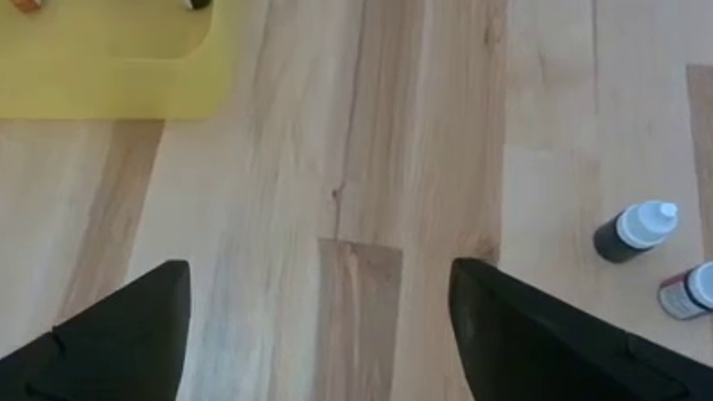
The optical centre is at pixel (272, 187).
Prompt: Locate the small bottle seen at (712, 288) relative to the gripper fingertips. Express the answer as x, y, z in m on the camera axes x forward, y left, z up.
Response: (0.109, -0.157, -0.019)

